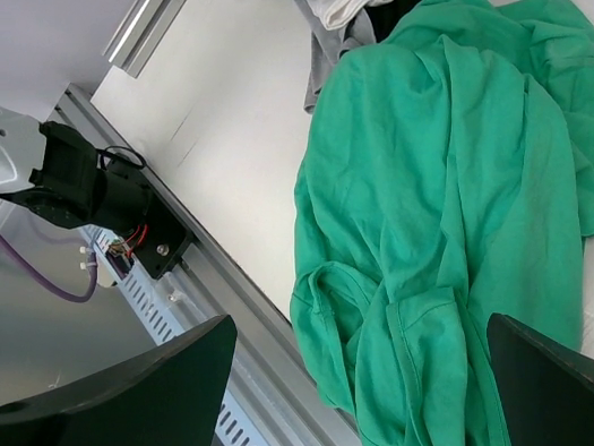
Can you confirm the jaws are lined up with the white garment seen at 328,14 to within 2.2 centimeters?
No
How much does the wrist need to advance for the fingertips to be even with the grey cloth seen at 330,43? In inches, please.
About 13.6 inches along the axis.
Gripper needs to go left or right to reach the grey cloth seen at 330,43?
Left!
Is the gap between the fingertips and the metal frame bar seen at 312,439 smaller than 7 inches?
No
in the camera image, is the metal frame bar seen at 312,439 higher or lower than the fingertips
The metal frame bar seen at 312,439 is lower in the camera image.
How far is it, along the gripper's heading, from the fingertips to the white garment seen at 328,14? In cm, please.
Roughly 34.0 centimeters ahead of the tips.
